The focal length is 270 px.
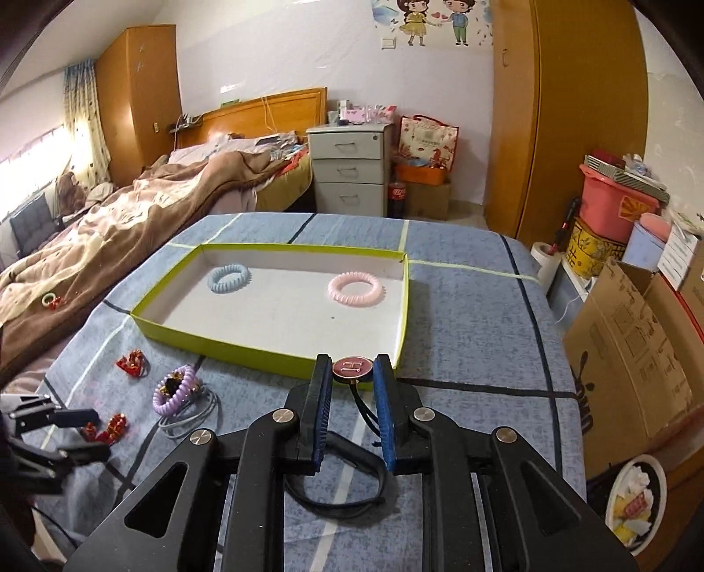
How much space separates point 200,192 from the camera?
0.747 meters

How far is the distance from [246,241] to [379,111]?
54.27 inches

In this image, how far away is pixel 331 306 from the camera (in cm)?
26.8

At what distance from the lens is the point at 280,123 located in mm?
1520

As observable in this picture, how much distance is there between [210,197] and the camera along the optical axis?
2.429ft

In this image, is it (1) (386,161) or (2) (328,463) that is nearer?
(2) (328,463)

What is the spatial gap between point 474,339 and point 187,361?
0.268m

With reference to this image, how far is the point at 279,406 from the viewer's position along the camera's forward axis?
18.7cm

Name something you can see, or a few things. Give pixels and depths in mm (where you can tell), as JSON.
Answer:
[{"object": "pink bin", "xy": [611, 206]}, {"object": "pink coil ring", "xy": [355, 288]}, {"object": "blue coil ring", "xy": [229, 278]}, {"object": "green tray", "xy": [219, 347], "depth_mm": 198}, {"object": "brown blanket", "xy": [110, 219]}]

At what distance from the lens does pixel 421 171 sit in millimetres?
1408

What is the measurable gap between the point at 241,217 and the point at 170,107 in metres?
2.307

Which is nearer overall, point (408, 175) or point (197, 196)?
point (197, 196)

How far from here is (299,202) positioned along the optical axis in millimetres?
1419

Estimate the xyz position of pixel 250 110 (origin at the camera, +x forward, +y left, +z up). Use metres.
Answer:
(1.514, 0.717, 1.331)

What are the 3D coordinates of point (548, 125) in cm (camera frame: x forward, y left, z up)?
(59.7, -67.8, 58.3)

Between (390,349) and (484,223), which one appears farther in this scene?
(484,223)

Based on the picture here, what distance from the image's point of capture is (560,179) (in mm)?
690

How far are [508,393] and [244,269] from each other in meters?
0.308
